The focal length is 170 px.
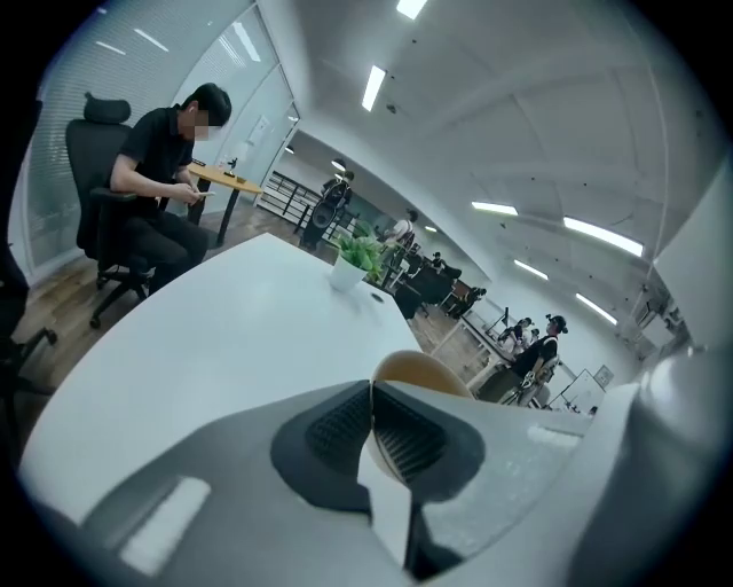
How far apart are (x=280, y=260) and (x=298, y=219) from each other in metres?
4.042

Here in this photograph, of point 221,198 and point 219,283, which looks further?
point 221,198

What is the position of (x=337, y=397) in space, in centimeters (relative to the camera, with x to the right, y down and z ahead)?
(-1.6, 5.3, 8.2)

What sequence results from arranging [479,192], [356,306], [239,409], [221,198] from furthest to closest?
[479,192] > [221,198] > [356,306] > [239,409]

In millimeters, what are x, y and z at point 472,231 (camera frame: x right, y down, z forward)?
(2839, -1782, 4158)

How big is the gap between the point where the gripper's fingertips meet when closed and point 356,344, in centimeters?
25.4

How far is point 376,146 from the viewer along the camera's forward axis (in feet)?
10.069

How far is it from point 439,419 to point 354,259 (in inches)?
17.85

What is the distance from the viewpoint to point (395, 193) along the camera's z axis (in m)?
3.699

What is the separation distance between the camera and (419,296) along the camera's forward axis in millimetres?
1699

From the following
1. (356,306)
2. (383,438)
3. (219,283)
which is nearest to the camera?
(383,438)

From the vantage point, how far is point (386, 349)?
15.92 inches

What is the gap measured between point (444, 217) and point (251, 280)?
469.2 cm

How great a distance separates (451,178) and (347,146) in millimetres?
2432

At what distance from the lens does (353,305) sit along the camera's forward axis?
49.6 cm

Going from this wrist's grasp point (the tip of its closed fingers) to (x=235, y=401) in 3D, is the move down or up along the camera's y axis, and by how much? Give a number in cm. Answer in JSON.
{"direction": "down", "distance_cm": 6.1}

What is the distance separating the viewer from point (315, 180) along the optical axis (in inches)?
148.94

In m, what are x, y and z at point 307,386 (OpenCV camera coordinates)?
(-0.084, 0.125, 0.214)

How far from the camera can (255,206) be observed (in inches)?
131.14

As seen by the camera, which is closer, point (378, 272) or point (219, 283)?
point (219, 283)

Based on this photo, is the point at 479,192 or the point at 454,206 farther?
the point at 454,206

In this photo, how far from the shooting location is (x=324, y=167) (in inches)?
145.18

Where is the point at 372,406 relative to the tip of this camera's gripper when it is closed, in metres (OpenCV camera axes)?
(-0.005, 0.017, -0.010)

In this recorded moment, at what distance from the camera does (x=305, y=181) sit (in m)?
3.728

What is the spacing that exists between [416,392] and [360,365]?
23.9 cm

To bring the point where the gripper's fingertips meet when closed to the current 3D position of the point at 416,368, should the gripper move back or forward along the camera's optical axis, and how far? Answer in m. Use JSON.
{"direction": "forward", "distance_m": 0.038}

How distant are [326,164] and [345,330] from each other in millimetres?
4797
